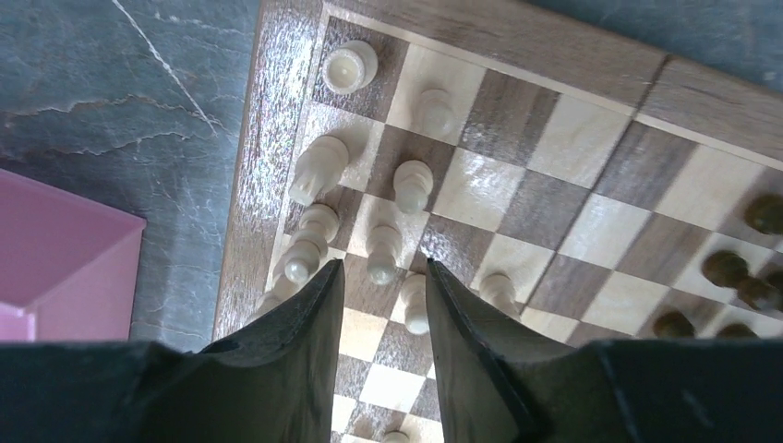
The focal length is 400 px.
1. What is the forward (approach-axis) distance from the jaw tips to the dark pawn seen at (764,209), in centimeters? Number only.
2.1
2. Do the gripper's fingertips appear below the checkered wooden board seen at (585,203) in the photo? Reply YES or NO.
YES
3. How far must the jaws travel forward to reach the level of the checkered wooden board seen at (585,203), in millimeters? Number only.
29
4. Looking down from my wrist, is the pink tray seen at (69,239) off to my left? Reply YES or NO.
YES
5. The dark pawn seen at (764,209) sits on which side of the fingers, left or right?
right
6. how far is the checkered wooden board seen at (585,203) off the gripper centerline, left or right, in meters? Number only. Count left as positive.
-0.084
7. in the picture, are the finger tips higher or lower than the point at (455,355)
higher
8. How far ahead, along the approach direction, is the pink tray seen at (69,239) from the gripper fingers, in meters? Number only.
0.028
